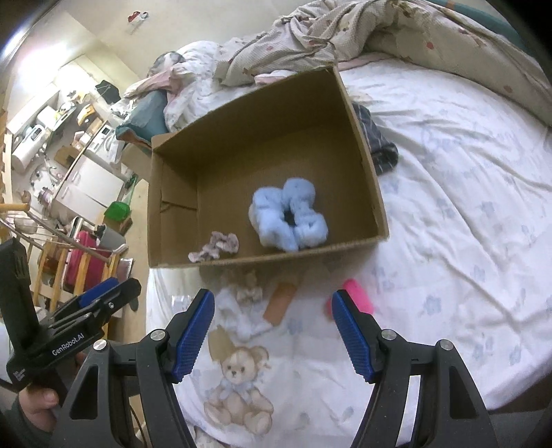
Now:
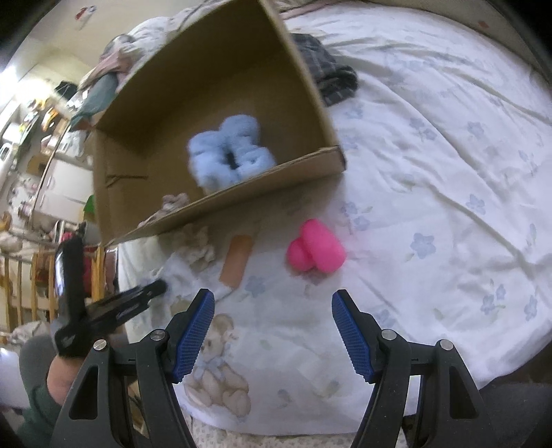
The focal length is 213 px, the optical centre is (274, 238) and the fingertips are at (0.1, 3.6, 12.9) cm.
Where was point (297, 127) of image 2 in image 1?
[346, 198]
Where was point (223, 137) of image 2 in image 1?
[285, 197]
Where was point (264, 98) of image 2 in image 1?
[321, 164]
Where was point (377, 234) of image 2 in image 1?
[398, 294]
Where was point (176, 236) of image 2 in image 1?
[225, 273]
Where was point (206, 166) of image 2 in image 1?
[269, 221]
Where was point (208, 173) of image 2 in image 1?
[270, 227]
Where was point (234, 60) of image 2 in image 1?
[299, 121]
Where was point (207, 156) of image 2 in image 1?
[270, 212]
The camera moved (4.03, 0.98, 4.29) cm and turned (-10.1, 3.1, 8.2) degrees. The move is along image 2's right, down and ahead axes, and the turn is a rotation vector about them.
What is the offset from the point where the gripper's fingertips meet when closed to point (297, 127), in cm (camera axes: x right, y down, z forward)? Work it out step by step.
Match in image 1: (346, 198)
Lens distortion: noticeable, but triangulation still works here
Corrected for the turn = (346, 198) rotated by (10.1, -3.1, -8.2) degrees = (328, 149)
Shift in x = 328 - 297 = 31 px
Pixels from centre = 328 - 274 = 54 px
Depth = (focal length * move right - pixels from centre * move ahead) / shift = (213 * 4.03 - 54 * 4.29) / 31 = (858.39 - 231.66) / 31 = 626.73 / 31 = 20.2 cm
Right of the camera: about 2.4 cm
Down from the camera: about -11.8 cm
From the fingertips = (right, down, depth) - fingertips = (2.4, -11.8, 20.2) - (0.1, 3.6, 12.9) = (2.3, -15.4, 7.3) cm
Between the fingers? no
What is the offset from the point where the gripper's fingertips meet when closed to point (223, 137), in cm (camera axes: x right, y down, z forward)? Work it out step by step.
Match in image 1: (285, 197)
Lens distortion: too large to triangulate
Depth by eye: about 19.1 cm
Right of the camera: about -5.1 cm
Down from the camera: about -10.2 cm
From the fingertips = (right, down, depth) - fingertips = (-5.1, -10.2, 19.1) - (0.1, 3.6, 12.9) = (-5.2, -13.8, 6.2) cm
Between the fingers? no
